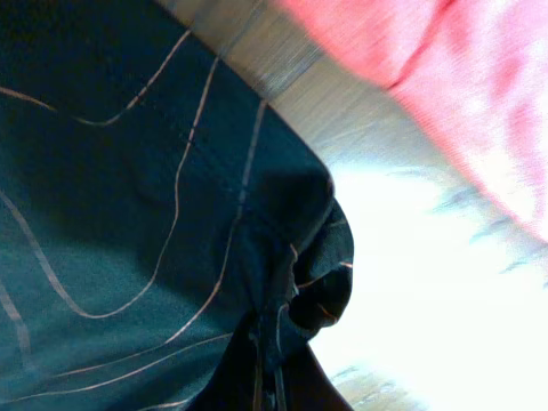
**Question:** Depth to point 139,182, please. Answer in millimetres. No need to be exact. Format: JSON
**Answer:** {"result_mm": 103}

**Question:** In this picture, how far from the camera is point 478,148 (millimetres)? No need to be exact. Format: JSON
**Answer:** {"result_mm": 97}

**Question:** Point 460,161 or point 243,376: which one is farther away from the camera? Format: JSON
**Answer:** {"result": "point 460,161"}

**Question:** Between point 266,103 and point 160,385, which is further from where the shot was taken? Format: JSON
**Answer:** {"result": "point 160,385"}

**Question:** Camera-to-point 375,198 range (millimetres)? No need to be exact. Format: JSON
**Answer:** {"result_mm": 107}

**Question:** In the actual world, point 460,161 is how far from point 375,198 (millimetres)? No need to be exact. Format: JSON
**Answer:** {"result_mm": 24}

